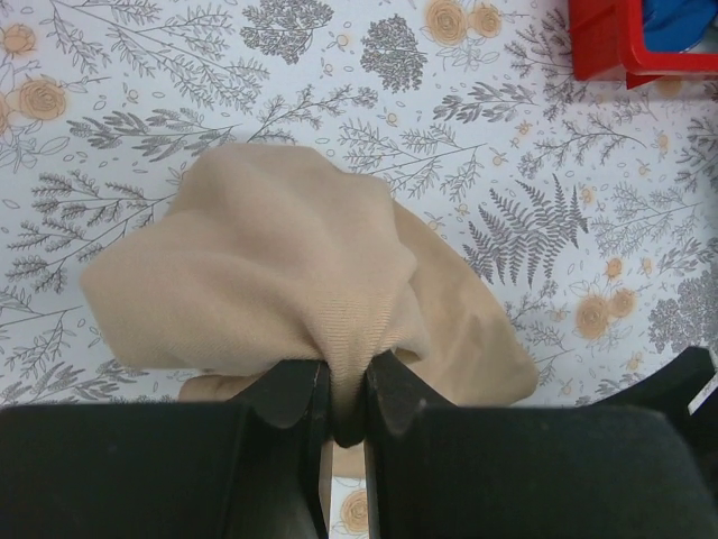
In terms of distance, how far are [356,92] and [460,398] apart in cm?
26.7

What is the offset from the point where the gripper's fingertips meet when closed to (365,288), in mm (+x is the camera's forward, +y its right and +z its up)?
(-29, 5, 14)

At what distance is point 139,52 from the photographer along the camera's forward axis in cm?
30.7

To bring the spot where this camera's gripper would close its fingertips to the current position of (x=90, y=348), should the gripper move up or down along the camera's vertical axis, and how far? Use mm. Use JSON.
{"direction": "down", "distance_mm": 35}

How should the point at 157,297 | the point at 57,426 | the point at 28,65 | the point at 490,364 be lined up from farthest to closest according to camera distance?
the point at 490,364, the point at 28,65, the point at 157,297, the point at 57,426

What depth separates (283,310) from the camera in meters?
0.117

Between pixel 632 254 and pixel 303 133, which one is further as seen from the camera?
pixel 632 254

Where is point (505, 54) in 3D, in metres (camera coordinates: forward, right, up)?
(0.395, 0.141, 0.198)

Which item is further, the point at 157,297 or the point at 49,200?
the point at 49,200

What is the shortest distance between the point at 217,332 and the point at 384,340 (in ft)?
0.156

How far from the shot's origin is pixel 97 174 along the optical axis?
0.303 m

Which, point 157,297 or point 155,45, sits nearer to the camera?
point 157,297

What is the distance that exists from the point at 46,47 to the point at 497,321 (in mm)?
384

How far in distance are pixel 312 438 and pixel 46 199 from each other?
0.306m

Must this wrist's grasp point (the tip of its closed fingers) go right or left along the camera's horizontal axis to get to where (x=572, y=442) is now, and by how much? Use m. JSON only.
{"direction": "right", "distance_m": 0.018}

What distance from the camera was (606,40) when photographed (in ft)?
1.216

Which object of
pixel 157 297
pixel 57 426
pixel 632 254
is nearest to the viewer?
pixel 57 426

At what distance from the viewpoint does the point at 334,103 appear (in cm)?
35.1

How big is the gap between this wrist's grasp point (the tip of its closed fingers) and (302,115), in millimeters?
243

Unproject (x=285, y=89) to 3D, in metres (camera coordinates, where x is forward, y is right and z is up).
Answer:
(0.339, -0.050, 0.142)

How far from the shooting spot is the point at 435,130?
1.240 ft

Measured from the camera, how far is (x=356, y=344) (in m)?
0.109

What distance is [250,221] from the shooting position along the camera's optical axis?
5.71 inches

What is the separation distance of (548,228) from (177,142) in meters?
0.334

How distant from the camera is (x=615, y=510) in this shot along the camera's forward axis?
29 millimetres

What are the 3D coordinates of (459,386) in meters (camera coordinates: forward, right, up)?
(0.368, 0.091, -0.095)

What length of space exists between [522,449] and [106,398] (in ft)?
1.130
